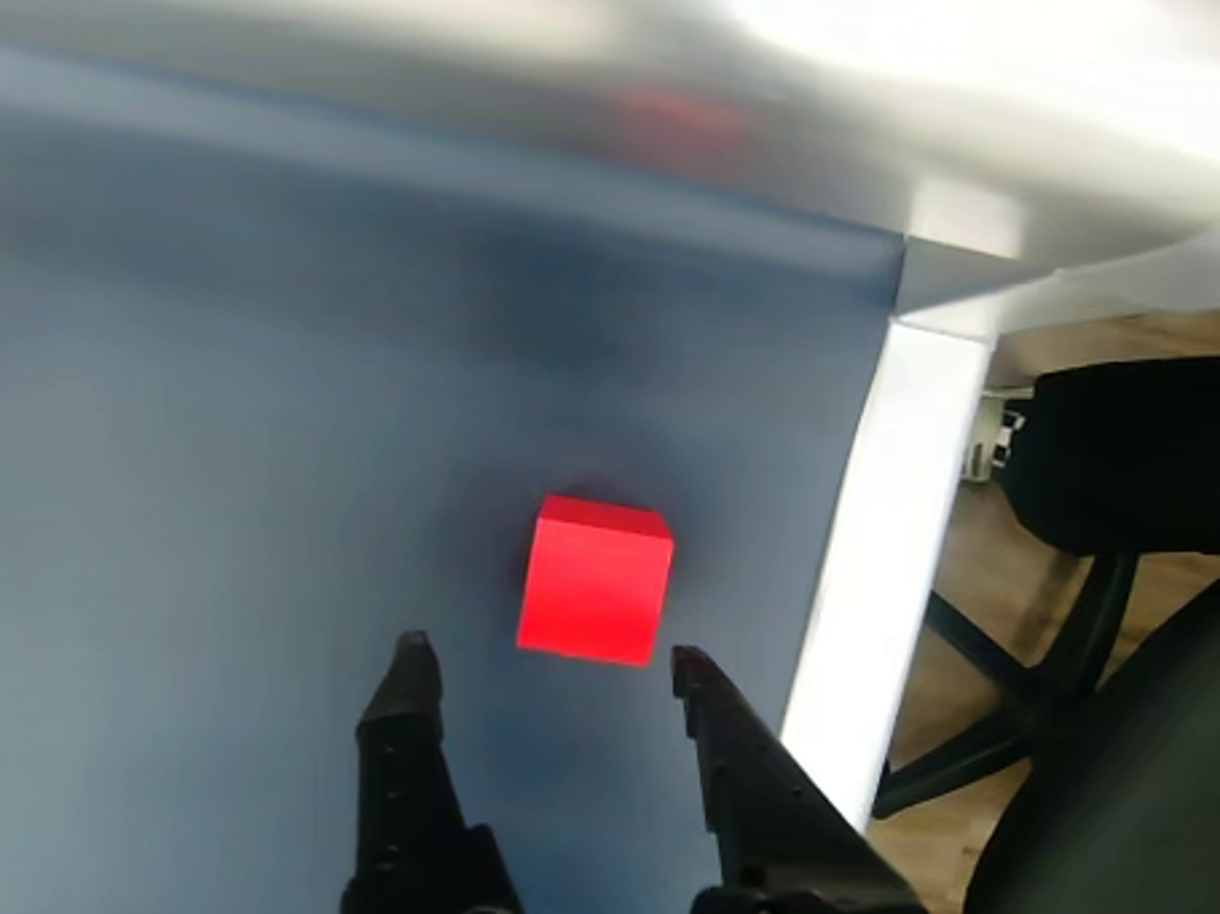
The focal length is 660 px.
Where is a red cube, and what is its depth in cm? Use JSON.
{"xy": [601, 556], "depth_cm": 16.0}
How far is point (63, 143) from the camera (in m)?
0.183
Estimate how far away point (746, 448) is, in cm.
20.2
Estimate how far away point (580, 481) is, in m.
0.198
